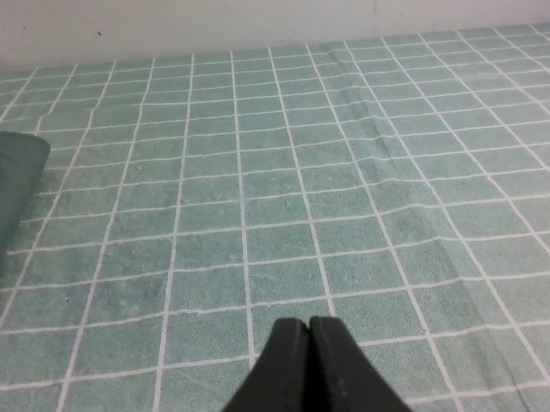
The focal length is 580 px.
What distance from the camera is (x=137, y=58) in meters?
0.768

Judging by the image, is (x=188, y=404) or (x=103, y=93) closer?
(x=188, y=404)

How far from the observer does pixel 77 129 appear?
589 mm

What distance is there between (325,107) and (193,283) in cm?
29.0

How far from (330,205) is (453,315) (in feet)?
0.464

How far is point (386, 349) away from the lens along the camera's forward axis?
0.318 m

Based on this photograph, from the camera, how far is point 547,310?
0.337m

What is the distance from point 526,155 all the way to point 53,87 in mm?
525

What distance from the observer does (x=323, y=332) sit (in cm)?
10.6

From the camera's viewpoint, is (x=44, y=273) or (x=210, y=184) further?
(x=210, y=184)

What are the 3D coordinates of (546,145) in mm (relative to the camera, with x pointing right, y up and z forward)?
(235, 52, 503)

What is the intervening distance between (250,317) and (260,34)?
505mm

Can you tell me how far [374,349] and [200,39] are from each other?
0.550 metres

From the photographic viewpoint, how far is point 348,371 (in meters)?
0.091

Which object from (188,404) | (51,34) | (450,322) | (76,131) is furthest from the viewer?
(51,34)

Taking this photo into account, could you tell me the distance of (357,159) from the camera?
0.506 meters

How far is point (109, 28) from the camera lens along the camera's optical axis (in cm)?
74.1

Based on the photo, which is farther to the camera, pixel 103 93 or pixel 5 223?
pixel 103 93

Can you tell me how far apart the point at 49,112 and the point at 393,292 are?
1.452 feet

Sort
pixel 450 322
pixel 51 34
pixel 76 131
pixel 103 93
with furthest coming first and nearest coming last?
pixel 51 34 > pixel 103 93 > pixel 76 131 > pixel 450 322

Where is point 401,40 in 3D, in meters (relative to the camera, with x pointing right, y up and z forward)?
(0.166, 0.217, 0.761)

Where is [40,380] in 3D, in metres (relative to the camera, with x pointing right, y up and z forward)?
(-0.126, -0.094, 0.318)

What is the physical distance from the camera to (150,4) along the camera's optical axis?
72.7 cm
